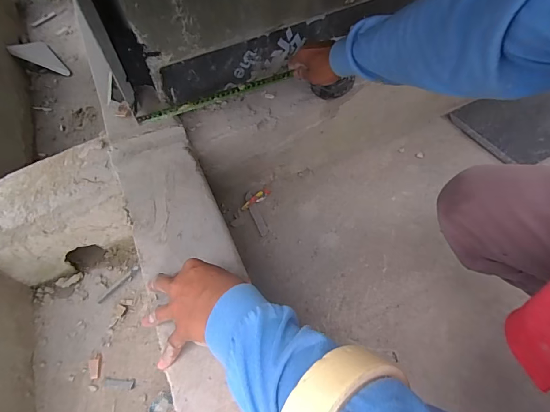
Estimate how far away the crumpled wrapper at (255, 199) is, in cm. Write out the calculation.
Endpoints: (241, 207), (269, 190)
Physical size ~ 7.4 cm
Apparent size = sqrt((269 - 241)**2 + (207 - 190)**2) = 33 px
Focal length ~ 350 px
Depth = focal length * physical size / apparent size = 350 * 7.4 / 33 = 78.5 cm
